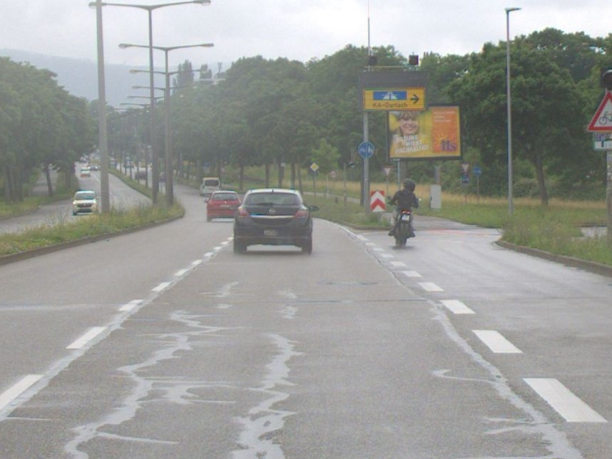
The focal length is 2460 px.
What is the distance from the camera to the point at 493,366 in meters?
19.6

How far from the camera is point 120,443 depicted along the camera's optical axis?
13.7 meters

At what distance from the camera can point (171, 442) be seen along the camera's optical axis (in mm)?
13977

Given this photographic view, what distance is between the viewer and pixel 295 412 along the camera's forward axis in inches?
623

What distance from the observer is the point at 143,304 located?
27.8 metres

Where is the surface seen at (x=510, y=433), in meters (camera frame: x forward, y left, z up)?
(14.60, -1.21, -1.20)

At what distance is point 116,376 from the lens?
59.8 ft

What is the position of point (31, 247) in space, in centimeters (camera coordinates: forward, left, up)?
(4708, 525, -33)

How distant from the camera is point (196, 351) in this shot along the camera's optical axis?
20.9 metres

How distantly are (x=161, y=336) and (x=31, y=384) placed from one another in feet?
17.5

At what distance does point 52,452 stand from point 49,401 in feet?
9.47

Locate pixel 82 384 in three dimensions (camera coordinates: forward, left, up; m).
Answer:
(17.76, 1.62, -1.11)

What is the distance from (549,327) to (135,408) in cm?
960

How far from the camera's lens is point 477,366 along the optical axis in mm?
19536

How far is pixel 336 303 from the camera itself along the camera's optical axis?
28091 millimetres
